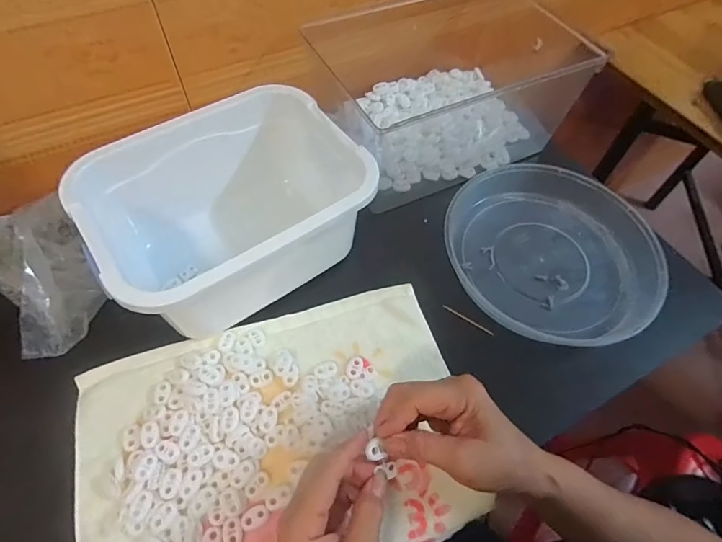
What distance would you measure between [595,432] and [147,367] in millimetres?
1288

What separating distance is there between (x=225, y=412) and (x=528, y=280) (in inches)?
13.66

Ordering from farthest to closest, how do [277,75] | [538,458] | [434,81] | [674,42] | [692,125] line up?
1. [674,42]
2. [692,125]
3. [434,81]
4. [277,75]
5. [538,458]

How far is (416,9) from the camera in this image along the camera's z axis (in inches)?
22.69

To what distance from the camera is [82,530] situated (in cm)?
34.1

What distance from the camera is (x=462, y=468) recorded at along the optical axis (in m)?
0.30

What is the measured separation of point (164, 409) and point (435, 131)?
45.8 cm

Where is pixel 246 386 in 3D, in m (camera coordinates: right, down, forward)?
(-0.107, 0.108, 0.402)

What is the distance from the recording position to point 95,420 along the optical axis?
0.39 metres

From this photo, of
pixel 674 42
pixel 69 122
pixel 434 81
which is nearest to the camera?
pixel 69 122

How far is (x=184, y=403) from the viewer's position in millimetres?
386

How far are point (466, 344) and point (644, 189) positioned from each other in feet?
4.76

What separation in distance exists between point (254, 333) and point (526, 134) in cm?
46.2

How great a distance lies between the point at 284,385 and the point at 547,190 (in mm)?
404

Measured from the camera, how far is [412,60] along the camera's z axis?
66.7 centimetres

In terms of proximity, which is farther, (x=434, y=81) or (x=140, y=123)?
(x=434, y=81)

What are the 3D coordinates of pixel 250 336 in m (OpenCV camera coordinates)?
(-0.111, 0.065, 0.430)

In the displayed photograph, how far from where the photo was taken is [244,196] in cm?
52.6

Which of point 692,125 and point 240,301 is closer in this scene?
point 240,301

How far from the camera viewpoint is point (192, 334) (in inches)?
16.51

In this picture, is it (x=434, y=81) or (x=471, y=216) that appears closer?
(x=471, y=216)

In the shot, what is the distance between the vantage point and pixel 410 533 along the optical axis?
347mm

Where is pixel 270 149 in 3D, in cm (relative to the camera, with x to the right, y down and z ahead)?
(-10.9, -14.6, 51.5)
